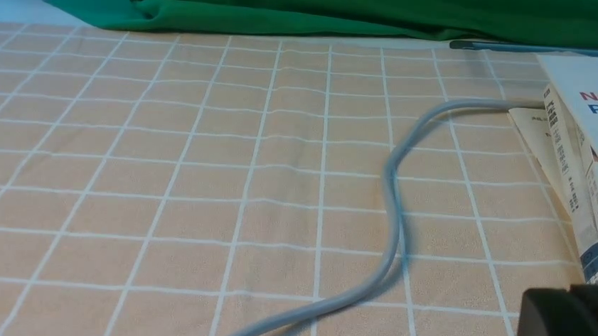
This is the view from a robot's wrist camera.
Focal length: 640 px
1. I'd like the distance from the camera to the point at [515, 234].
Approx. 359 mm.
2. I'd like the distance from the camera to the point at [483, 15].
Approx. 593 mm.
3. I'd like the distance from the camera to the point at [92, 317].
Approx. 299 mm.
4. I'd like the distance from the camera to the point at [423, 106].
Approx. 485 mm.
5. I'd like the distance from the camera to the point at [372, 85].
Approx. 510 mm.
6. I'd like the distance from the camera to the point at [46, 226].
Approx. 352 mm.
